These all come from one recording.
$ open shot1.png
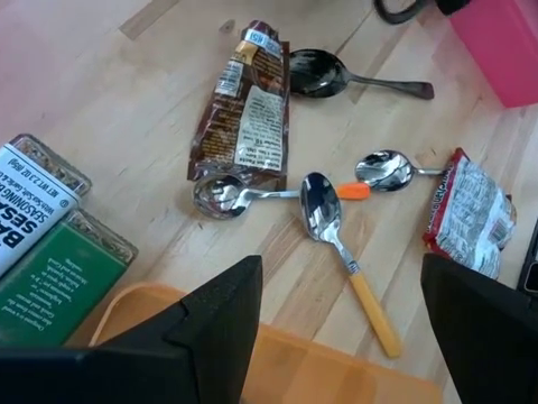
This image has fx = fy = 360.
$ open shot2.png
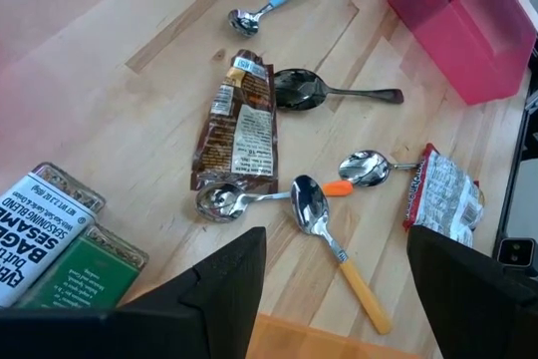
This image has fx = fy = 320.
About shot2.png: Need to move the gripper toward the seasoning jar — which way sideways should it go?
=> left
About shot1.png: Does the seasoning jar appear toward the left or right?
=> left
